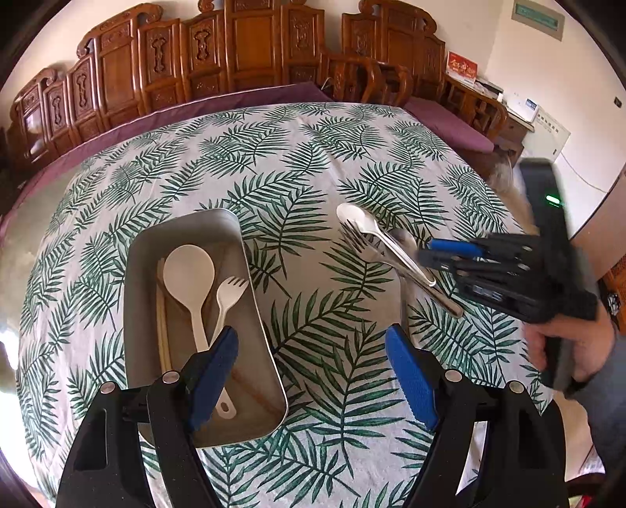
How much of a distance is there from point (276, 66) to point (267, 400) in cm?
129.4

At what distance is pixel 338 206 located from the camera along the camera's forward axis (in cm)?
31.0

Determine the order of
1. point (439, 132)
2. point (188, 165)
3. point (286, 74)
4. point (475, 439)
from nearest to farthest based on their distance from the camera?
point (475, 439)
point (188, 165)
point (439, 132)
point (286, 74)

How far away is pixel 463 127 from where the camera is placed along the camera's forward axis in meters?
0.878

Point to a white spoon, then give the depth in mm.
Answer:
(189, 269), 220 mm

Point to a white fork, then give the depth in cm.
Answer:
[231,291], 21.5 cm

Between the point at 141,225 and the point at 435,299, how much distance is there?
0.398m

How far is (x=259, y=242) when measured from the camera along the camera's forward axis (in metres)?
0.275

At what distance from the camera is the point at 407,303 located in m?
0.247

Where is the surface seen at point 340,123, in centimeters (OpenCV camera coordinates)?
(6.2, -32.1, 47.2)

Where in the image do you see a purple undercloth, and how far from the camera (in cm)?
(234, 104), 78.4 cm

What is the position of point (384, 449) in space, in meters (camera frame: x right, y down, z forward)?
(0.065, 0.166, 0.163)

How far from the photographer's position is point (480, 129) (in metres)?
0.928

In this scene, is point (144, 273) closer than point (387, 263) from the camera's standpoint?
Yes

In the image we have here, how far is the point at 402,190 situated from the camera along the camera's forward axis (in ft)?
1.145

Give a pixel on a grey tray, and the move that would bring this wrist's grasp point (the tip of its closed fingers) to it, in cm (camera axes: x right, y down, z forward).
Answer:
(204, 220), offset (-11.2, -8.2, 9.7)

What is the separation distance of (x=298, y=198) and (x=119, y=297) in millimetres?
266

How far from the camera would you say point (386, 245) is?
0.283 metres

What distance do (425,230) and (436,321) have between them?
13.4 cm

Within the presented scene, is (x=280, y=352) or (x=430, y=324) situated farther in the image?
(x=430, y=324)

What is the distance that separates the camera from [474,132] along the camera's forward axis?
873mm
